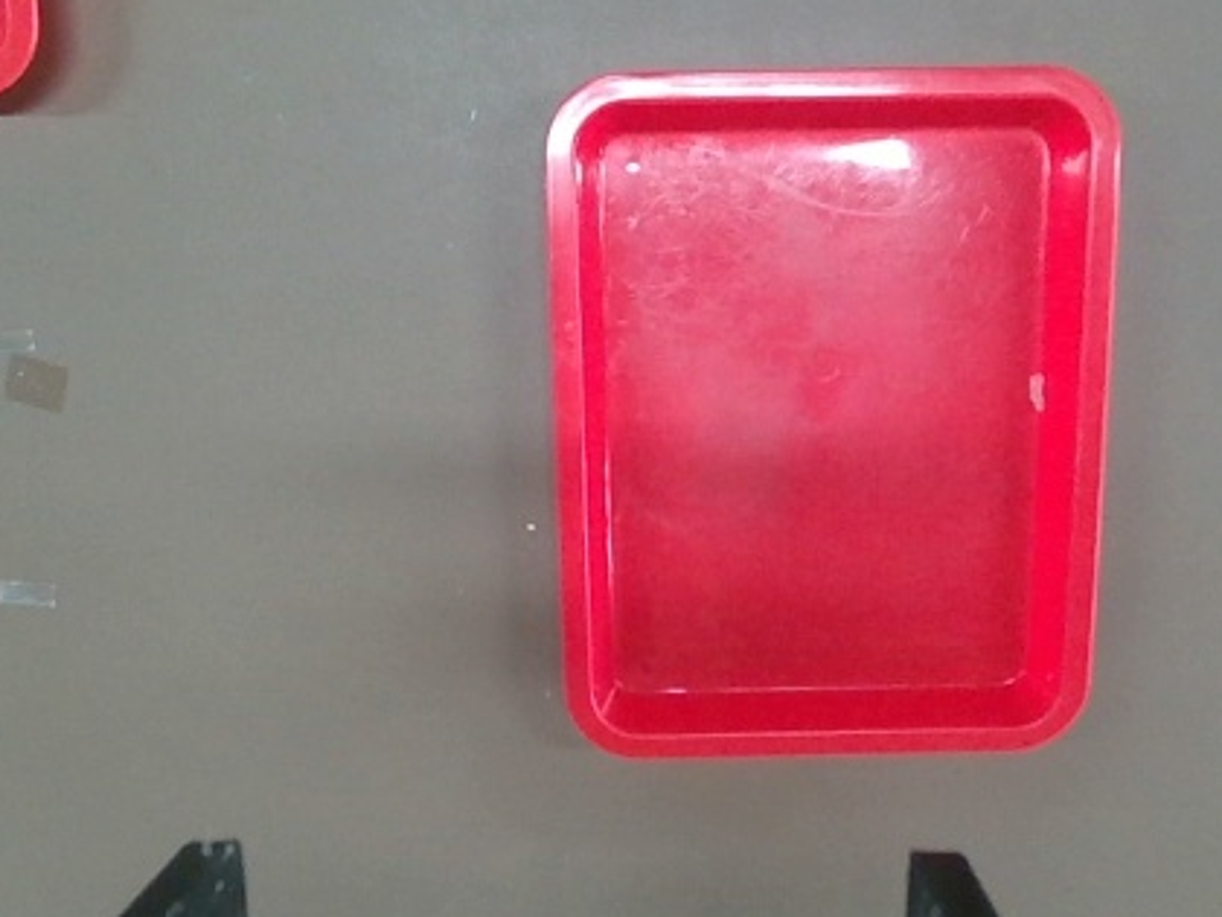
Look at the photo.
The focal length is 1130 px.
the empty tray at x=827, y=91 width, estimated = 26.4 cm.
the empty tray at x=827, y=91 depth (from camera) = 51.5 cm.
